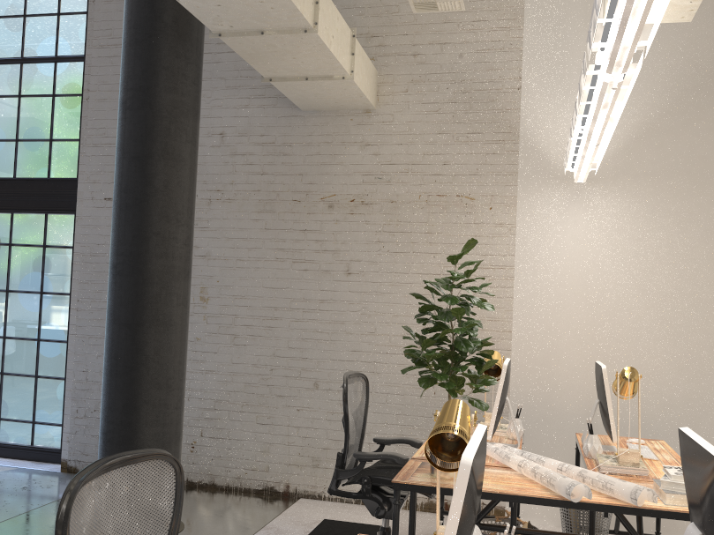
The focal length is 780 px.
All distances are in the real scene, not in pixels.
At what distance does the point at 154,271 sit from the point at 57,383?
104 inches

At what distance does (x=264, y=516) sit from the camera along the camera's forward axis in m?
5.40

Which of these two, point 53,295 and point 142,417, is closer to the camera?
point 142,417

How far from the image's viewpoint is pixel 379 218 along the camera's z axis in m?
5.96

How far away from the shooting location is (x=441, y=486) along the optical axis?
3.32 meters

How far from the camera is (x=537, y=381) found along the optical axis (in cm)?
563

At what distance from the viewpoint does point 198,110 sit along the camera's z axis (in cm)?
510

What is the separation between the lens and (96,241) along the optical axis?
6.48m

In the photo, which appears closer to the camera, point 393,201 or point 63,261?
point 393,201

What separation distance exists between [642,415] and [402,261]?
2.00 m

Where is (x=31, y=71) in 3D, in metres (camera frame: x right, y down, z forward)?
(-2.98, -1.79, 7.08)

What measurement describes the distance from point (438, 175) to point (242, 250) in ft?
5.40

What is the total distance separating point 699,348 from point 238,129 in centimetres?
378

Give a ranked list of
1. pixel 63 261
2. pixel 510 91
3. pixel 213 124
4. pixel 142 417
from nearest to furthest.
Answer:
1. pixel 142 417
2. pixel 510 91
3. pixel 213 124
4. pixel 63 261

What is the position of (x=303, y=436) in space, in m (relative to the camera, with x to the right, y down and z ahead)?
(-0.41, 1.30, 5.99)

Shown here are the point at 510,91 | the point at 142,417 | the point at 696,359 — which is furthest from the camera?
the point at 510,91

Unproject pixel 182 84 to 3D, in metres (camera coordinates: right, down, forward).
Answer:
(-1.11, -1.17, 4.96)

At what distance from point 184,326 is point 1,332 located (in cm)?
292

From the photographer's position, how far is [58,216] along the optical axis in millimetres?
6934

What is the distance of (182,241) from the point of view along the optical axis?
4.96m

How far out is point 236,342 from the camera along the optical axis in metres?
6.16

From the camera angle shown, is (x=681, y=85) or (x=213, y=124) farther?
(x=213, y=124)

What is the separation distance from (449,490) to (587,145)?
78.4 inches
